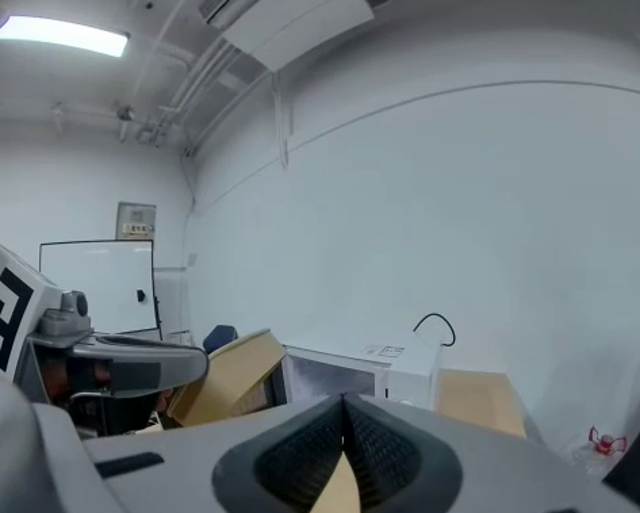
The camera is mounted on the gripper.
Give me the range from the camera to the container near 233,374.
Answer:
6.6 inches
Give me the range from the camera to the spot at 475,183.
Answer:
28.1 inches
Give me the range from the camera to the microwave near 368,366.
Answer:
15.1 inches
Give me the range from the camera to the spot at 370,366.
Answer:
15.1 inches
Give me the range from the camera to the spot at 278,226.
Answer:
54.9 inches
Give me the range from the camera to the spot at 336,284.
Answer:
42.6 inches
